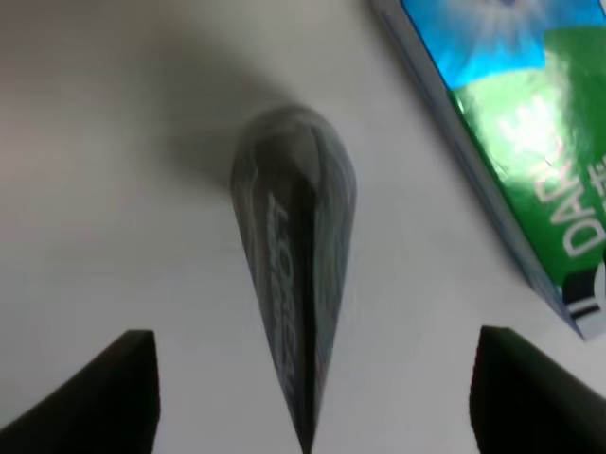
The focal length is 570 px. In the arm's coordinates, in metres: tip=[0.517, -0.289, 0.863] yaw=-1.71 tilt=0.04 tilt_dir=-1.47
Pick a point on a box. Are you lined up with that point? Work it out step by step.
Box: at (510, 132)
Where the gripper would land: (317, 333)
Error right in the image: about 0.074 m
Error up in the image: about 0.030 m
Image right, in the arm's axes = (cos(yaw), sin(yaw)) = (cos(-1.71), sin(-1.71)) = (-0.139, -0.990)
Image up, in the arm's axes = (-sin(yaw), cos(yaw)) = (0.990, -0.139)
Move = error right * image right + error up * image up = 0.074 * (-0.139, -0.990) + 0.030 * (0.990, -0.139) = (0.019, -0.077) m
Target = tip + move = (0.517, -0.289) + (0.019, -0.077) = (0.536, -0.366) m
Distance to move = sqrt(0.019^2 + (-0.077)^2) = 0.079 m
Lined up (within 0.02 m)? 0.079 >= 0.02, so no
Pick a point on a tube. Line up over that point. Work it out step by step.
Tube: at (298, 273)
Where the gripper would land: (317, 333)
Error right in the image: about -0.004 m
Error up in the image: about 0.017 m
Image right, in the arm's axes = (cos(yaw), sin(yaw)) = (cos(-1.71), sin(-1.71)) = (-0.139, -0.990)
Image up, in the arm's axes = (-sin(yaw), cos(yaw)) = (0.990, -0.139)
Move = error right * image right + error up * image up = -0.004 * (-0.139, -0.990) + 0.017 * (0.990, -0.139) = (0.017, 0.002) m
Target = tip + move = (0.517, -0.289) + (0.017, 0.002) = (0.534, -0.287) m
Distance to move = sqrt(0.017^2 + 0.002^2) = 0.017 m
Already lined up (within 0.02 m)? 0.017 < 0.02, so yes
